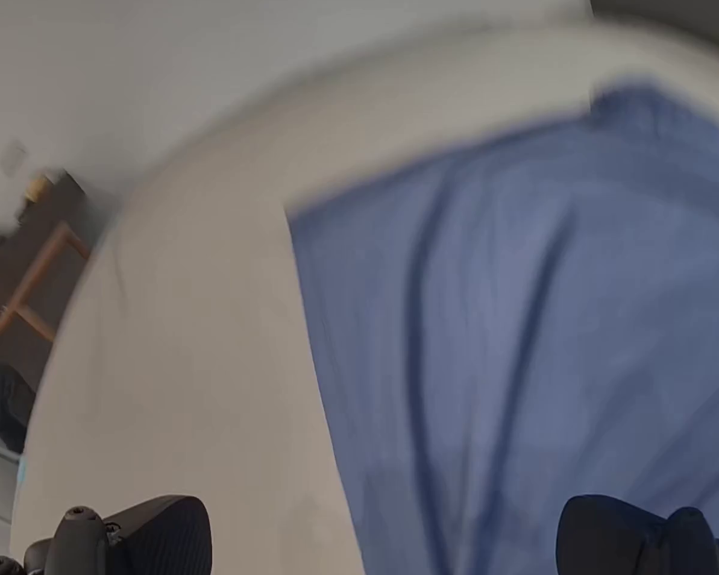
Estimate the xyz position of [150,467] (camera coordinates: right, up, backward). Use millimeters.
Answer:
(-221, -175, -278)

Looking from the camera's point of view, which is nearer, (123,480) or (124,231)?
(123,480)

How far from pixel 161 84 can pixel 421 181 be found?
115.5 cm

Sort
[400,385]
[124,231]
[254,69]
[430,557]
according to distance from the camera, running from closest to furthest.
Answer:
[430,557] < [400,385] < [124,231] < [254,69]

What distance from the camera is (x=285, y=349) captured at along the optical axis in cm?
31.1

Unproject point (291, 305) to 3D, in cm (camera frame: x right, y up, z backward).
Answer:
(-7.0, -1.7, -34.6)

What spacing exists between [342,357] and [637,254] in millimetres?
285

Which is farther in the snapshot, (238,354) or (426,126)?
(426,126)

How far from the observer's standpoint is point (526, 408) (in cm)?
20.4

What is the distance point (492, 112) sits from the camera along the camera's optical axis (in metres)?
0.476

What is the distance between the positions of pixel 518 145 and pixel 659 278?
0.831 feet

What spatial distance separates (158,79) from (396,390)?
4.384 ft

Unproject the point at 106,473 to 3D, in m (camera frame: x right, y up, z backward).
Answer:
(-0.307, -0.203, -0.293)

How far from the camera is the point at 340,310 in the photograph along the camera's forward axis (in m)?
0.318

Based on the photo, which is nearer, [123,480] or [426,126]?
[123,480]

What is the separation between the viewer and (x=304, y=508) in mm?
210

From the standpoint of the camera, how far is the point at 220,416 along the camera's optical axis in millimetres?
289

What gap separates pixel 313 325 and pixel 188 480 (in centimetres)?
18.9

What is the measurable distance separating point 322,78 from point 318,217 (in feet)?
2.629

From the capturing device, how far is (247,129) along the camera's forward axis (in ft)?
2.826

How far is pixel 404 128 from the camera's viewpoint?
0.521 metres

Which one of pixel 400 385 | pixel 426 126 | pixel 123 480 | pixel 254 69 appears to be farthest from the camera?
pixel 254 69

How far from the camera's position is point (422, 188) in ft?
1.298
